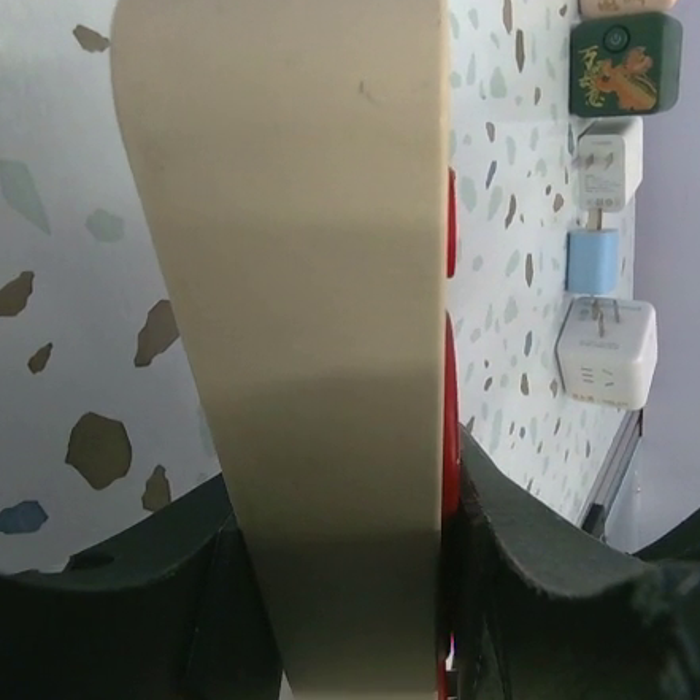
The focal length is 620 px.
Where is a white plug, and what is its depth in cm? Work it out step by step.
Pixel: (607, 348)
Edge pixels: (602, 403), (611, 298)
Apparent size = √((611 - 602)² + (403 - 298)²) = 105 px
True size ≈ 7.3 cm
Distance from the camera = focal length × true size / apparent size = 620 × 7.3 / 105 = 43.1 cm
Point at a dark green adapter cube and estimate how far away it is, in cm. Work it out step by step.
Pixel: (624, 56)
Edge pixels: (570, 65), (680, 65)
Apparent size = 680 - 570 = 110 px
True size ≈ 6.5 cm
Distance from the camera = focal length × true size / apparent size = 620 × 6.5 / 110 = 36.6 cm
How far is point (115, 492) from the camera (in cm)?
14.3
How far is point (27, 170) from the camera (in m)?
0.118
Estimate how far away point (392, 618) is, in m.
0.100
